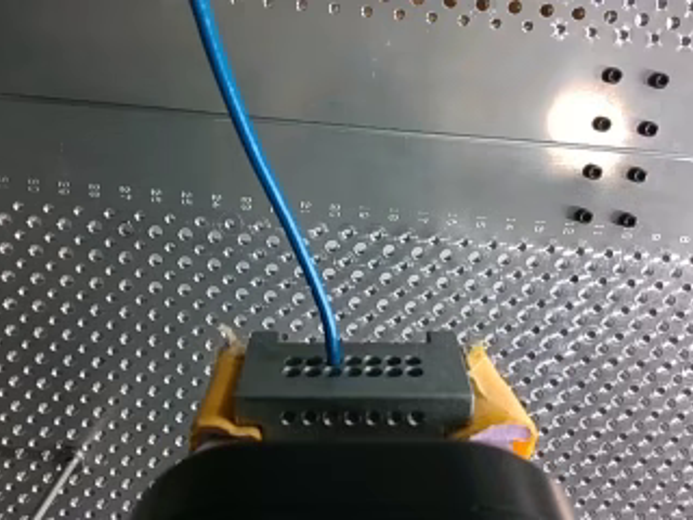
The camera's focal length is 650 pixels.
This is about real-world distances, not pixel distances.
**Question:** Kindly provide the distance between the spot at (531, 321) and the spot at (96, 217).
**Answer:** Approx. 31.0 cm

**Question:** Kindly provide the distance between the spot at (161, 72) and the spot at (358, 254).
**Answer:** Approx. 17.2 cm

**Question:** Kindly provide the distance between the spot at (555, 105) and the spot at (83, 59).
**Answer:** Approx. 29.9 cm

